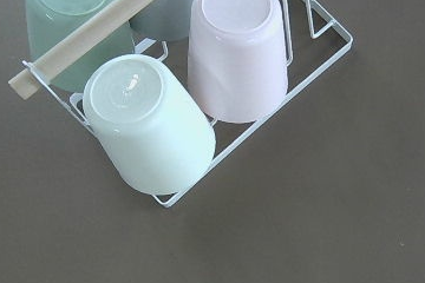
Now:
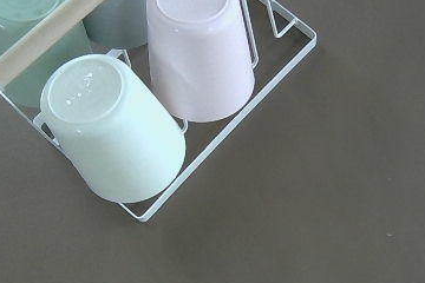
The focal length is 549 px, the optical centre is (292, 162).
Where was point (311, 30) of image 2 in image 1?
[347, 33]
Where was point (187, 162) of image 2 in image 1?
[215, 155]
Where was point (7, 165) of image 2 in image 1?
[42, 139]
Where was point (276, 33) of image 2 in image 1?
[313, 33]
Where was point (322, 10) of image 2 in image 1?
[361, 12]
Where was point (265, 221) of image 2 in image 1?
[283, 218]
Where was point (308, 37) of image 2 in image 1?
[344, 39]
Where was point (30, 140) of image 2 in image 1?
[65, 117]
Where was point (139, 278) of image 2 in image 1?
[159, 261]
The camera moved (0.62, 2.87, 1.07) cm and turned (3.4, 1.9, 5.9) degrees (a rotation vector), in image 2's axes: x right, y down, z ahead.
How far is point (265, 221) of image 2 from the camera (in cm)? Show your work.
In image 1: (283, 218)
Lens distortion: small
Without the rotation = (283, 218) rotated by (-3.4, -1.9, -5.9) degrees = (272, 253)
Shift in y = 253 − 221 = 32 px
Pixels from centre = 253 − 162 = 91 px
Depth = (focal length × move down − pixels from centre × move ahead) / shift = (549 × 2.87 − 91 × 1.07) / 32 = (1575.63 − 97.37) / 32 = 1478.26 / 32 = 46.2 cm
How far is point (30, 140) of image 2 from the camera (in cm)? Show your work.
In image 1: (65, 117)
Lens distortion: small
Without the rotation = (65, 117) rotated by (-3.4, -1.9, -5.9) degrees = (42, 174)
Shift in y = 174 − 140 = 34 px
Pixels from centre = 174 − 162 = 12 px
Depth = (focal length × move down − pixels from centre × move ahead) / shift = (549 × 2.87 − 12 × 1.07) / 34 = (1575.63 − 12.84) / 34 = 1562.79 / 34 = 46.0 cm
